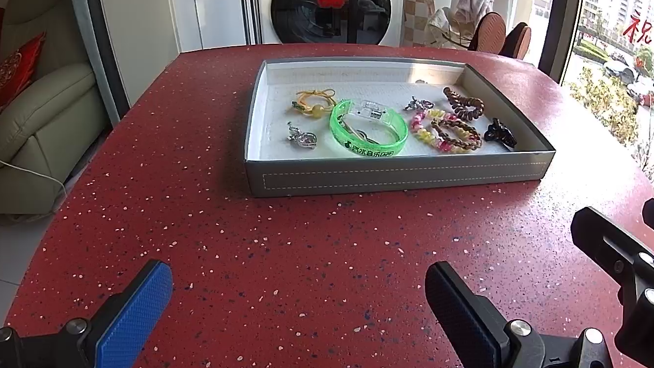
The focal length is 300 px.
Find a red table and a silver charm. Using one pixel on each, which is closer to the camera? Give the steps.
Red table: pixel (294, 330), depth ≈ 15.6 cm
Silver charm: pixel (301, 136), depth ≈ 27.8 cm
Comparison: 15.6 < 27.8
Closer: red table
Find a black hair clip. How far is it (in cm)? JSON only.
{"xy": [500, 132], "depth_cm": 26.6}
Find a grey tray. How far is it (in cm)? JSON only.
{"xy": [392, 178], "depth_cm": 22.5}
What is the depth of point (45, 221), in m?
0.825
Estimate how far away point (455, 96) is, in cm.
31.2
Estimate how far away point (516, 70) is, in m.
0.450
